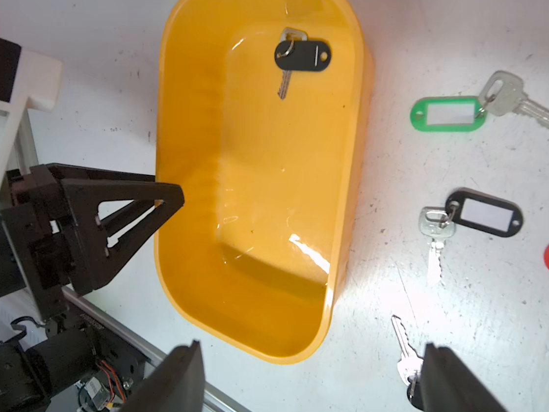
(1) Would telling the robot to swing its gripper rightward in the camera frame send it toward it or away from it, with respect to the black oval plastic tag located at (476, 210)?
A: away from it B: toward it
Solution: B
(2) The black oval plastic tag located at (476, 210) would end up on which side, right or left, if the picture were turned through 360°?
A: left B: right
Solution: B
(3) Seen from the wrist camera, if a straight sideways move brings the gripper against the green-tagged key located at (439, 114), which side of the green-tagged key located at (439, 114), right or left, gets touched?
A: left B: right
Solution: A
